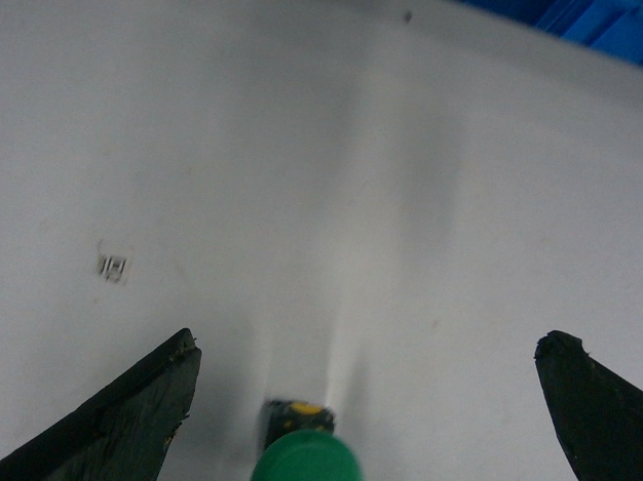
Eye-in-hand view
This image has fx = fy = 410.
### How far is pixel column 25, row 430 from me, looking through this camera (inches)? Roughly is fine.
Pixel column 25, row 430 sits about 7 in away.

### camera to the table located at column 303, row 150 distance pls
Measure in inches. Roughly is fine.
9 in from the camera.

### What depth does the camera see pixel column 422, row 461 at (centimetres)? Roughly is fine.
Its depth is about 20 cm.

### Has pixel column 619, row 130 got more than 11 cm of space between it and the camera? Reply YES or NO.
YES

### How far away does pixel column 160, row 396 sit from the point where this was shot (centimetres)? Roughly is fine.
That's 8 cm.

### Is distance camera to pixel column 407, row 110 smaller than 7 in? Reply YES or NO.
NO

